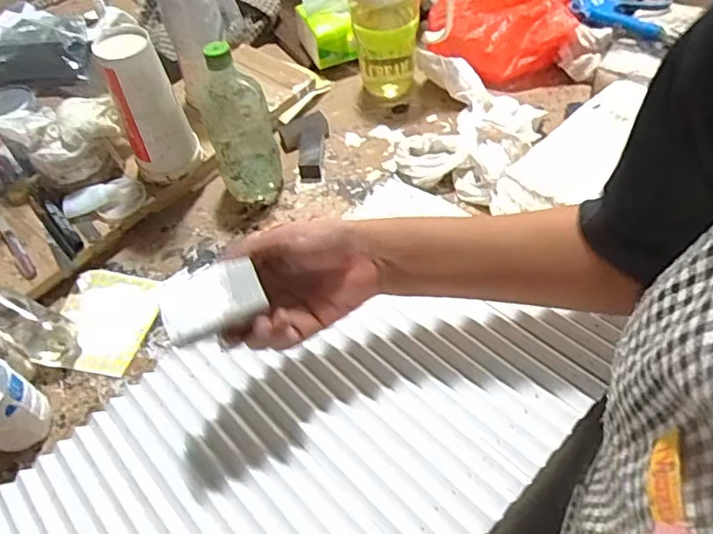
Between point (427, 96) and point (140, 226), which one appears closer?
point (140, 226)

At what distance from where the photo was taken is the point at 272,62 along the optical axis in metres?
0.855

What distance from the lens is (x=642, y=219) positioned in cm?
33.6

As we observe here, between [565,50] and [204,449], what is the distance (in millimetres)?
699

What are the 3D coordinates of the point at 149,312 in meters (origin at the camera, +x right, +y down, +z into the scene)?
(-0.234, 0.051, 0.645)

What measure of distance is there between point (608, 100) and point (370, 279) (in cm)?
39.0

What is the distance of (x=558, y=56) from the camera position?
0.802 m

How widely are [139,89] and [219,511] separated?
0.450 m

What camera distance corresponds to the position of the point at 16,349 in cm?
57.5

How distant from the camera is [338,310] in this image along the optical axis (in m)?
0.429

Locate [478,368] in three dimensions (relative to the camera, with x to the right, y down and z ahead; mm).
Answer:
(98, 81, 456)

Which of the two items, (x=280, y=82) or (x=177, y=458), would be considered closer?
(x=177, y=458)

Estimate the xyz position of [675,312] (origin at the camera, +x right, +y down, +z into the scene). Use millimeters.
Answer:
(137, 19, 245)

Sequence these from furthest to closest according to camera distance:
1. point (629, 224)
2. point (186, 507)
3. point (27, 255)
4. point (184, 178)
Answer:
1. point (184, 178)
2. point (27, 255)
3. point (186, 507)
4. point (629, 224)

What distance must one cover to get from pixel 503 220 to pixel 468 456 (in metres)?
0.173

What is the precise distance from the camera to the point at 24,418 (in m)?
0.525

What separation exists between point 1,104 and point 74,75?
185mm

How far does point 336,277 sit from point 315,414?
11.0cm

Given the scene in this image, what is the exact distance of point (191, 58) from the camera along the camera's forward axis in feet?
2.479

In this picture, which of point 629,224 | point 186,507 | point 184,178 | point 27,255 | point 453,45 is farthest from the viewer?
point 453,45

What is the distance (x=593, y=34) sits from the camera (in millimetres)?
768

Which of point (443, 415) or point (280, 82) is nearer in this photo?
point (443, 415)

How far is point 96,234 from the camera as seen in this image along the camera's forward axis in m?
0.683
